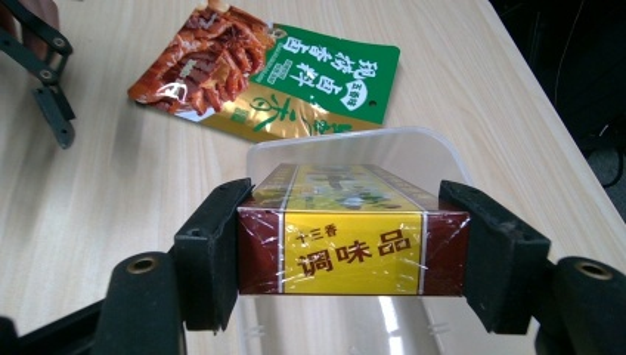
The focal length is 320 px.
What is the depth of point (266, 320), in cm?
22.3
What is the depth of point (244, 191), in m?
0.089
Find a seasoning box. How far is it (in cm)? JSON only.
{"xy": [349, 232], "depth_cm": 7.6}
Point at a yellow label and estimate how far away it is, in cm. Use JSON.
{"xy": [353, 253], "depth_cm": 7.7}
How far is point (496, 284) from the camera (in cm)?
6.9
